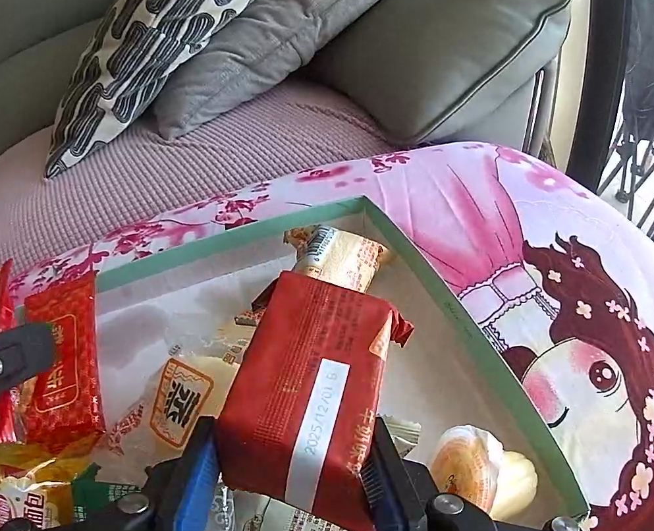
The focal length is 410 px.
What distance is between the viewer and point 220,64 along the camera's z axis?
0.415 meters

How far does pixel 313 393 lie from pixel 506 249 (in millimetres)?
208

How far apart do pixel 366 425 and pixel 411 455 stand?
0.265ft

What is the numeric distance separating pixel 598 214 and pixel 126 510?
373 millimetres

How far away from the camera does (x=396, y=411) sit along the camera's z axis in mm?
180

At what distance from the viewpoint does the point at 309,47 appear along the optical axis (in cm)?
44.4

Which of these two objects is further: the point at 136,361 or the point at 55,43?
the point at 55,43

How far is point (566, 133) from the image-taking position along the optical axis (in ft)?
2.474

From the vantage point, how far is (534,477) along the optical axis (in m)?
0.128

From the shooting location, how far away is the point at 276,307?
0.400 feet

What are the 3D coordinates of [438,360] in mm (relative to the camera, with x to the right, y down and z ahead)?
(58, 47, 197)

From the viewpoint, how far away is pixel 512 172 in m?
0.343

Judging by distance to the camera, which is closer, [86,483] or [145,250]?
[86,483]

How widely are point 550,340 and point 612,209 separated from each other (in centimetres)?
19.5

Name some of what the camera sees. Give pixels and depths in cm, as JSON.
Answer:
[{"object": "red wrapped bar", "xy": [311, 376], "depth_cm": 10.7}, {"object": "mint-rimmed box", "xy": [436, 290], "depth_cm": 21.2}]

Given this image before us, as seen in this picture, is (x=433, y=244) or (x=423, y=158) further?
(x=423, y=158)

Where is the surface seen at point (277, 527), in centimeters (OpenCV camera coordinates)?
(-1.7, 9.6, 12.7)

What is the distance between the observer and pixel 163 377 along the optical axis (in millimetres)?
143
